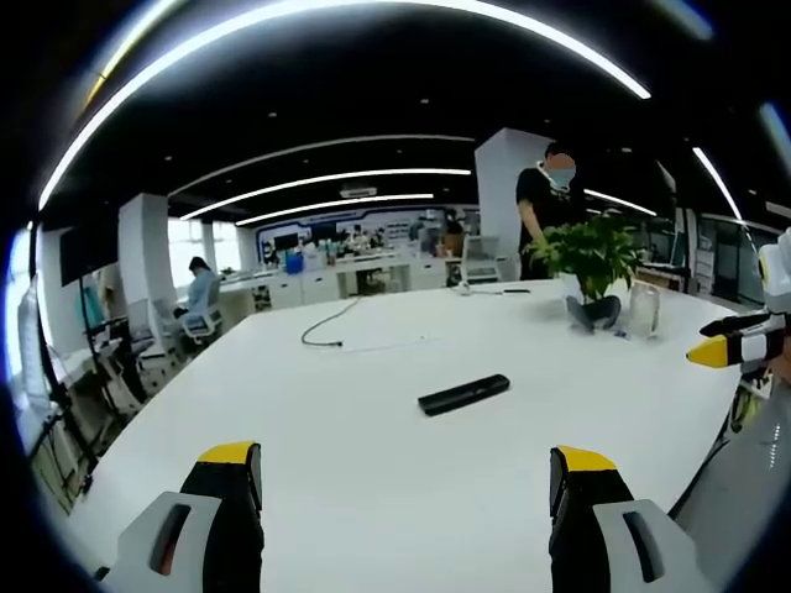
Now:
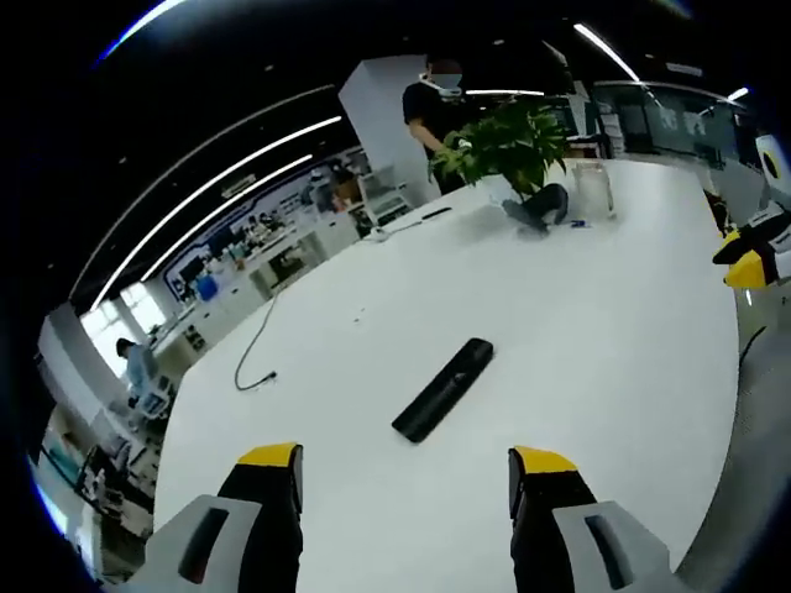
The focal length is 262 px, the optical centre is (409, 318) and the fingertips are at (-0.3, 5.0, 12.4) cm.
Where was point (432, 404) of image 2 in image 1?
[451, 399]
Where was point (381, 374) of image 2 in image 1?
[424, 374]
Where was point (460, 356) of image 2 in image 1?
[485, 380]
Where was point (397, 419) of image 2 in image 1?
[423, 397]
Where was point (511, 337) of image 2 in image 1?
[528, 384]
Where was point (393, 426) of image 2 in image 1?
[418, 400]
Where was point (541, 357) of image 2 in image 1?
[542, 402]
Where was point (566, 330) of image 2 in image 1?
[569, 394]
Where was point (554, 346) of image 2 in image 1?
[554, 399]
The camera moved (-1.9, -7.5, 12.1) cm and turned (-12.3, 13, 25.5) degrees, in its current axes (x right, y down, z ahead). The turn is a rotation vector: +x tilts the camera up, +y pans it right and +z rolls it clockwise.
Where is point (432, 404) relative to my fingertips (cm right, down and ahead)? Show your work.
Same point in image 1: (451, 399)
Lens distortion: small
With the camera's turn undone = (451, 399) rotated by (12.3, -13, -25.5) degrees = (409, 329)
Disparity in y = 329 − 404 = -75 px
Pixels from centre = 329 − 318 = 11 px
Depth = (focal length × move down − pixels from centre × move ahead) / disparity = (262 × (-7.5) − 11 × 12.1) / (-75) = (-1965 − 133.1) / (-75) = -2098.1 / (-75) = 28.0 cm
Right of the camera ≈ 2.5 cm
Down from the camera ≈ 9.5 cm
Offset = (right, down, depth) − fingertips = (2.5, 9.5, 28.0) − (-0.3, 5.0, 12.4) = (2.8, 4.5, 15.6) cm
Between the fingers? no
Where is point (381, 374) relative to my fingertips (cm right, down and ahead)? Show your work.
Same point in image 1: (424, 374)
Lens distortion: small
With the camera's turn undone = (424, 374) rotated by (12.3, -13, -25.5) degrees = (376, 320)
Disparity in y = 320 − 374 = -54 px
Pixels from centre = 320 − 318 = 2 px
Depth = (focal length × move down − pixels from centre × move ahead) / disparity = (262 × (-7.5) − 2 × 12.1) / (-54) = (-1965 − 24.2) / (-54) = -1989.2 / (-54) = 36.8 cm
Right of the camera ≈ -4.0 cm
Down from the camera ≈ 8.1 cm
Offset = (right, down, depth) − fingertips = (-4.0, 8.1, 36.8) − (-0.3, 5.0, 12.4) = (-3.7, 3.1, 24.4) cm
Between the fingers? no
